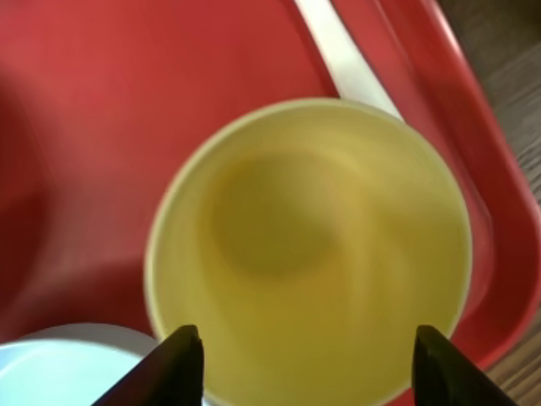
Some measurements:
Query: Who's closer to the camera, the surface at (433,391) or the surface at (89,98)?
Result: surface at (433,391)
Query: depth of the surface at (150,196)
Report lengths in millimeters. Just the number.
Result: 197
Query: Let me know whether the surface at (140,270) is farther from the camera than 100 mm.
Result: Yes
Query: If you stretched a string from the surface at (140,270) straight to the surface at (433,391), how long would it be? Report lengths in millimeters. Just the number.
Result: 144
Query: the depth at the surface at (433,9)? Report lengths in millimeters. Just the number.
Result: 185
